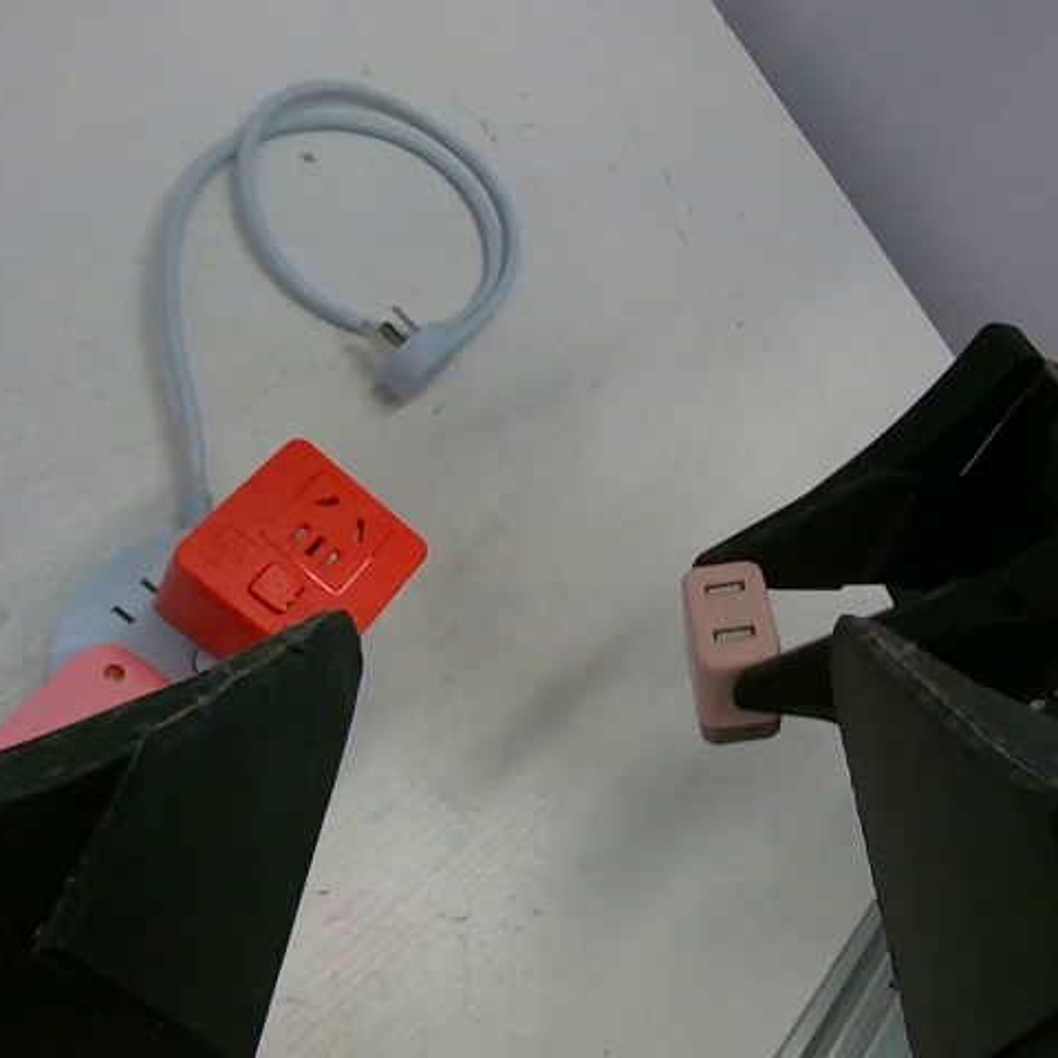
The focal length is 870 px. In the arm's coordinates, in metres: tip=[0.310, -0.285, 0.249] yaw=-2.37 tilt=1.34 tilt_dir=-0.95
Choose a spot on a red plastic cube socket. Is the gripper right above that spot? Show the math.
Red plastic cube socket: pixel (298, 545)
Where the gripper would land: (281, 786)
Offset right in the image ≈ -0.024 m
Offset up in the image ≈ 0.063 m
Image right, in the arm's axes = (cos(yaw), sin(yaw)) = (cos(-2.37), sin(-2.37)) = (-0.717, -0.697)
Image up, in the arm's axes = (-sin(yaw), cos(yaw)) = (0.697, -0.717)
Move = offset right × image right + offset up × image up = -0.024 × (-0.717, -0.697) + 0.063 × (0.697, -0.717) = (0.061, -0.028) m
Goal = tip + move = (0.310, -0.285) + (0.061, -0.028) = (0.371, -0.313) m
Length of the move = √(0.061² + (-0.028)²) = 0.067 m
Lined up (within 0.02 m)? 0.067 ≥ 0.02, so no
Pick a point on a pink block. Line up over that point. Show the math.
Pink block: pixel (730, 618)
Where the gripper would land: (281, 786)
Offset right in the image ≈ 0.088 m
Offset up in the image ≈ 0.039 m
Image right, in the arm's axes = (cos(yaw), sin(yaw)) = (cos(-2.37), sin(-2.37)) = (-0.717, -0.697)
Image up, in the arm's axes = (-sin(yaw), cos(yaw)) = (0.697, -0.717)
Move = offset right × image right + offset up × image up = 0.088 × (-0.717, -0.697) + 0.039 × (0.697, -0.717) = (-0.036, -0.089) m
Goal = tip + move = (0.310, -0.285) + (-0.036, -0.089) = (0.274, -0.374) m
Length of the move = √((-0.036)² + (-0.089)²) = 0.096 m
Already lined up (within 0.02 m)? 0.096 ≥ 0.02, so no
